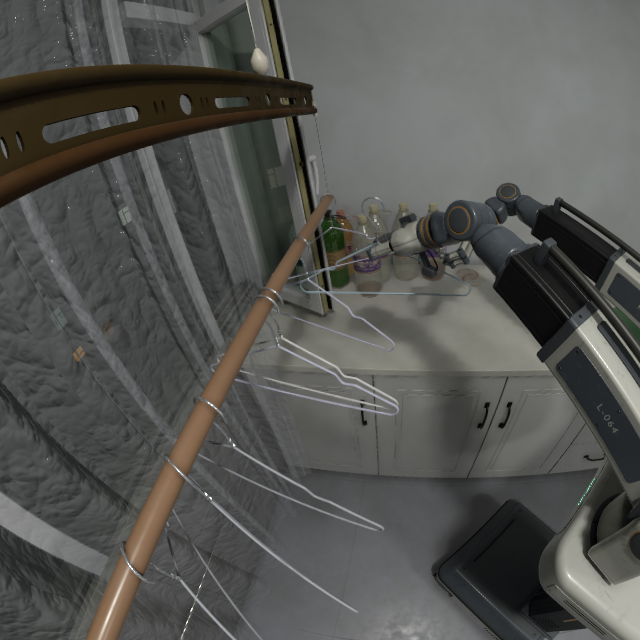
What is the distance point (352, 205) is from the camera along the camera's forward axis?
133.5cm

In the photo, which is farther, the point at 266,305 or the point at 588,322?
the point at 266,305

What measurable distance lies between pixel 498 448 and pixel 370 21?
5.701 feet

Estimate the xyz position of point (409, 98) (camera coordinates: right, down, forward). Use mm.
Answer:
(332, -822, 1001)

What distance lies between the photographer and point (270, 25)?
2.026 feet

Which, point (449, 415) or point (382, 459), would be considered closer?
point (449, 415)

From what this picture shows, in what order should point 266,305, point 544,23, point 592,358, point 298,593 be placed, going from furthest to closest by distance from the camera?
1. point 298,593
2. point 544,23
3. point 266,305
4. point 592,358

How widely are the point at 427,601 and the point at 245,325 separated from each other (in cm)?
141.4

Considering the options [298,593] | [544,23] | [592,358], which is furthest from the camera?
[298,593]

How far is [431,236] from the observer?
509mm

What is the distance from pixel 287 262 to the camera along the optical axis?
1.813 ft

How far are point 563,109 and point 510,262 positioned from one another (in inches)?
43.70

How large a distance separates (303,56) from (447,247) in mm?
998

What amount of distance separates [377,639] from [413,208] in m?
1.82

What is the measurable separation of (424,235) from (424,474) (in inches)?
50.63

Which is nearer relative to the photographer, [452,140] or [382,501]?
[452,140]

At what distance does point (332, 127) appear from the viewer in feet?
3.74

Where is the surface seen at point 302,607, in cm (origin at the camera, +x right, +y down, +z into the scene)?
(-7.6, 124.5, 104.4)

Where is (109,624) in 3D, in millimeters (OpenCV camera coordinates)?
(-169, 244, 143)

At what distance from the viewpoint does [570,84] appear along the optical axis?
76.3cm

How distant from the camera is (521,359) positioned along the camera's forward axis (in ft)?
2.95

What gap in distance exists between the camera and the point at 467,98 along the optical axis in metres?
0.94

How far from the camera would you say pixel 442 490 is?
1393 millimetres
